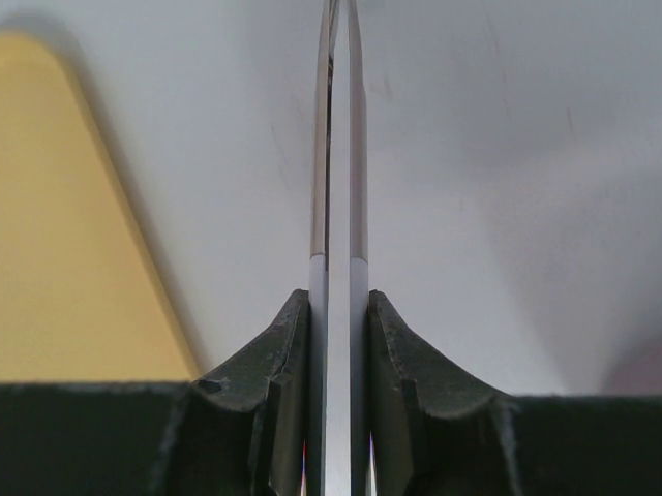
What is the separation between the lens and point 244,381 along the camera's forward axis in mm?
76

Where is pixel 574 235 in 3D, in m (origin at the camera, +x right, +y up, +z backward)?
(0.103, 0.005, -0.184)

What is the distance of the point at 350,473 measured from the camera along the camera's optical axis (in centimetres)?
9.3

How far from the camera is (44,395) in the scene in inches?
1.37

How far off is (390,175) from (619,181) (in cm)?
9.4

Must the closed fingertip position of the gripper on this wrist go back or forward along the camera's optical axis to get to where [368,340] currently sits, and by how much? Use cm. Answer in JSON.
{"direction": "back", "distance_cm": 3.3}

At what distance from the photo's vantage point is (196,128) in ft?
0.692

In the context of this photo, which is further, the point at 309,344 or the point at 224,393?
the point at 309,344

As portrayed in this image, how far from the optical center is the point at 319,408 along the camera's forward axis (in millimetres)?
102

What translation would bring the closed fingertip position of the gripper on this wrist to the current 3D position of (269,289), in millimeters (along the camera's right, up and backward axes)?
(-33, -3, -65)

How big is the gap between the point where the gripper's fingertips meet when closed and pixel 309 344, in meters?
0.038

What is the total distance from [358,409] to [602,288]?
5.45 inches

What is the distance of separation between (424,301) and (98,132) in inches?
6.94

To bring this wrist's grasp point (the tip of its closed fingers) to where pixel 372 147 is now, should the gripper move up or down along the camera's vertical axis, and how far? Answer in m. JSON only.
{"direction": "up", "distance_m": 0.061}

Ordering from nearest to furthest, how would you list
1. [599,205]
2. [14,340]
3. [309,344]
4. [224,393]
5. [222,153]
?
1. [224,393]
2. [309,344]
3. [599,205]
4. [222,153]
5. [14,340]

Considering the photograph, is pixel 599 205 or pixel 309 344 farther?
pixel 599 205

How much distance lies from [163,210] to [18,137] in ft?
0.283

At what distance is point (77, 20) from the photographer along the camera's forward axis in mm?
216

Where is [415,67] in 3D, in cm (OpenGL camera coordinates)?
(3.6, 7.7, -18.8)

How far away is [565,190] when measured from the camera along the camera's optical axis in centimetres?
18.3

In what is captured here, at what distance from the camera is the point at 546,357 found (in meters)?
0.193

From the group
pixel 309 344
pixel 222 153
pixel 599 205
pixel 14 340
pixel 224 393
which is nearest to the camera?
pixel 224 393

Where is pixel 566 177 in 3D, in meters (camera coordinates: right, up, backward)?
(0.098, 0.030, -0.182)

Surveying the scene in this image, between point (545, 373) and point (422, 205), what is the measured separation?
0.093 meters

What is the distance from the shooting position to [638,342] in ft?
0.603

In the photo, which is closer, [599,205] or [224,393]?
[224,393]

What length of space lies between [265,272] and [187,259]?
1.56 inches
